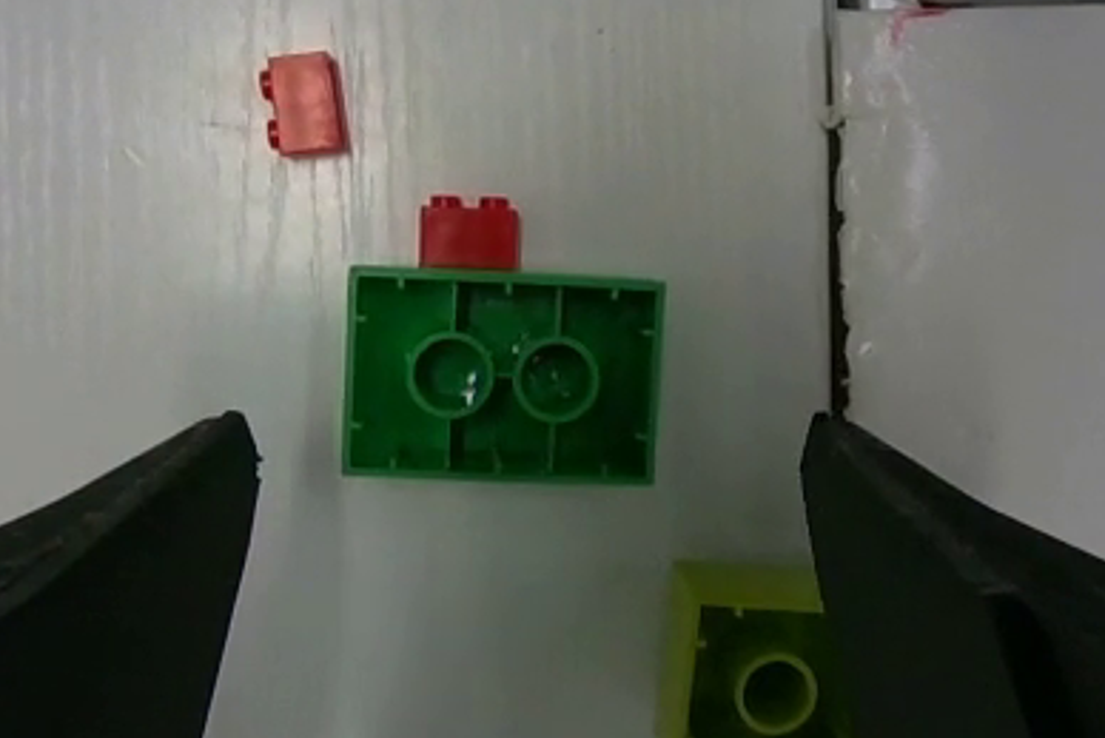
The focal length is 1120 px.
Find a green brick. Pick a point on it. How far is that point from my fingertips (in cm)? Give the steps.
Where the fingertips would meet: at (524, 448), depth: about 14.9 cm
Green brick: at (485, 377), depth: about 17.1 cm
Forward = object depth - fingertip depth = 17.1 - 14.9 = 2.2 cm
Right of the fingertips: about -0.7 cm
Down from the fingertips: about -0.8 cm
Total distance = sqrt(forward^2 + right^2 + down^2) = sqrt(2.2^2 + (-0.7)^2 + (-0.8)^2) = 2.4 cm
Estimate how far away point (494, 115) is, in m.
0.187
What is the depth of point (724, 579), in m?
0.185
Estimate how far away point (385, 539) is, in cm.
19.0
